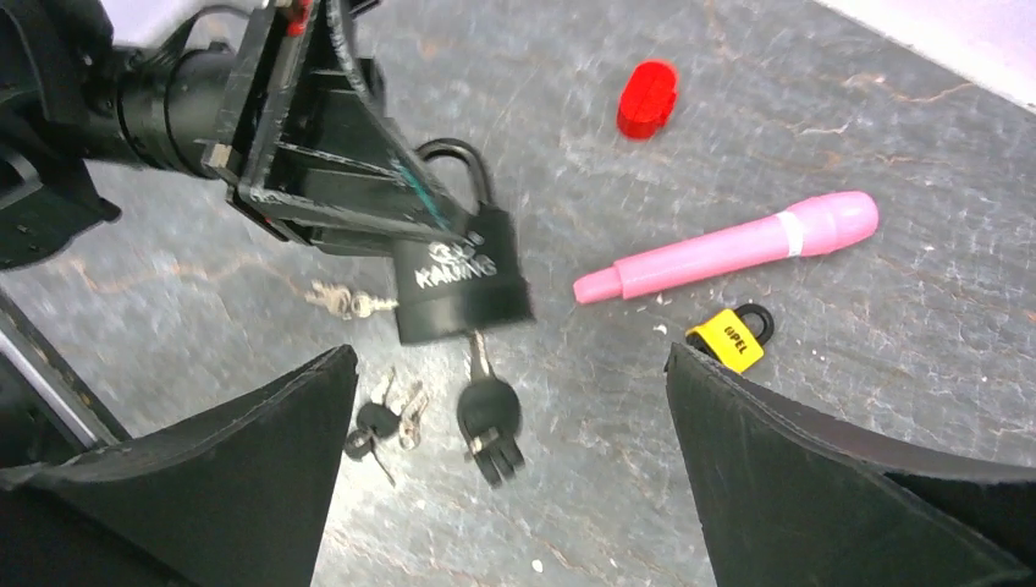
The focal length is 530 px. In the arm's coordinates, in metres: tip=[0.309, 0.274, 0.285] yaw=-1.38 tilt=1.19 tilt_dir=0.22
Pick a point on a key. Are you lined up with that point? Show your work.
Key: pixel (486, 404)
Spot straight below the gripper: (541, 423)
Gap right in the image: about -0.016 m
Gap up in the image: about -0.006 m (as if seen from straight overhead; perspective puts the point's pixel above the landing spot)
Image right, in the arm's axes = (cos(yaw), sin(yaw)) = (cos(-1.38), sin(-1.38)) = (0.190, -0.982)
Image up, in the arm's axes = (-sin(yaw), cos(yaw)) = (0.982, 0.190)
Move = gap right * image right + gap up * image up = -0.016 * (0.190, -0.982) + (-0.006) * (0.982, 0.190) = (-0.009, 0.015) m
Goal = tip + move = (0.309, 0.274) + (-0.009, 0.015) = (0.300, 0.289) m
Length of the move = sqrt((-0.009)^2 + 0.015^2) = 0.017 m
Lined up (within 0.02 m)? 0.017 < 0.02, so yes
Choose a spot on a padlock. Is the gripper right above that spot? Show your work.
Padlock: pixel (462, 287)
Spot straight below the gripper: (541, 423)
Gap right in the image: about -0.024 m
Gap up in the image: about 0.037 m
Image right, in the arm's axes = (cos(yaw), sin(yaw)) = (cos(-1.38), sin(-1.38)) = (0.190, -0.982)
Image up, in the arm's axes = (-sin(yaw), cos(yaw)) = (0.982, 0.190)
Move = gap right * image right + gap up * image up = -0.024 * (0.190, -0.982) + 0.037 * (0.982, 0.190) = (0.032, 0.031) m
Goal = tip + move = (0.309, 0.274) + (0.032, 0.031) = (0.341, 0.305) m
Length of the move = sqrt(0.032^2 + 0.031^2) = 0.045 m
Lined up (within 0.02 m)? 0.045 >= 0.02, so no
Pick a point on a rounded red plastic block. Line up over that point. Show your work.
Rounded red plastic block: pixel (649, 94)
Spot straight below the gripper: (541, 423)
Gap right in the image: about 0.097 m
Gap up in the image: about 0.269 m
Image right, in the arm's axes = (cos(yaw), sin(yaw)) = (cos(-1.38), sin(-1.38)) = (0.190, -0.982)
Image up, in the arm's axes = (-sin(yaw), cos(yaw)) = (0.982, 0.190)
Move = gap right * image right + gap up * image up = 0.097 * (0.190, -0.982) + 0.269 * (0.982, 0.190) = (0.283, -0.044) m
Goal = tip + move = (0.309, 0.274) + (0.283, -0.044) = (0.592, 0.230) m
Length of the move = sqrt(0.283^2 + (-0.044)^2) = 0.286 m
Lined up before the move (within 0.02 m)? 0.286 >= 0.02, so no
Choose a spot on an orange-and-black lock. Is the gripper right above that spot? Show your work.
Orange-and-black lock: pixel (725, 339)
Spot straight below the gripper: (541, 423)
Gap right in the image: about 0.137 m
Gap up in the image: about 0.057 m
Image right, in the arm's axes = (cos(yaw), sin(yaw)) = (cos(-1.38), sin(-1.38)) = (0.190, -0.982)
Image up, in the arm's axes = (-sin(yaw), cos(yaw)) = (0.982, 0.190)
Move = gap right * image right + gap up * image up = 0.137 * (0.190, -0.982) + 0.057 * (0.982, 0.190) = (0.082, -0.124) m
Goal = tip + move = (0.309, 0.274) + (0.082, -0.124) = (0.391, 0.150) m
Length of the move = sqrt(0.082^2 + (-0.124)^2) = 0.149 m
Lined up (within 0.02 m)? 0.149 >= 0.02, so no
